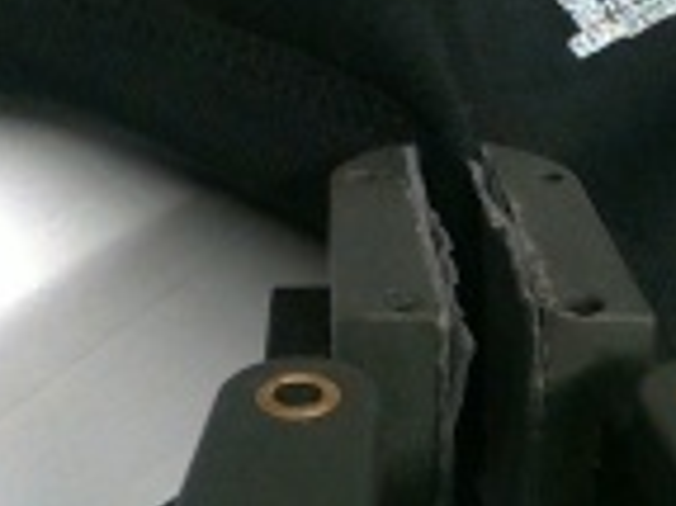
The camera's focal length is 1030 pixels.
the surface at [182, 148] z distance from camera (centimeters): 12.0
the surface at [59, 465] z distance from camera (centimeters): 12.5
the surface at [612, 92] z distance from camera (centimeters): 15.0
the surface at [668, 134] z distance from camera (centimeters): 14.9
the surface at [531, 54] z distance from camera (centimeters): 14.8
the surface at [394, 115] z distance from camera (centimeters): 12.3
